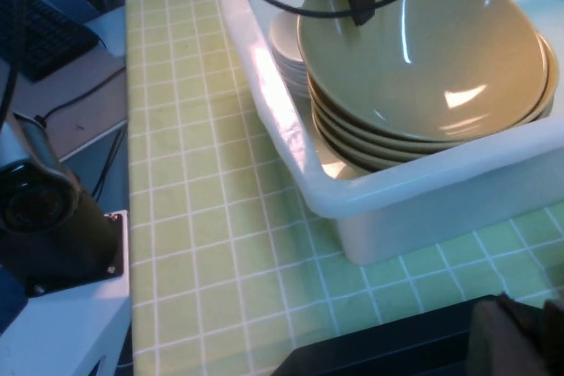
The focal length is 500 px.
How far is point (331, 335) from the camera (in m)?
0.44
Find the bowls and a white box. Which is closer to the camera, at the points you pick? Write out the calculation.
Bowls: at (421, 71), depth ~ 50.0 cm
White box: at (471, 164), depth ~ 36.1 cm
Depths: 36.1 < 50.0
Closer: white box
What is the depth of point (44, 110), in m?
0.88
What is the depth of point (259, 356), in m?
0.43
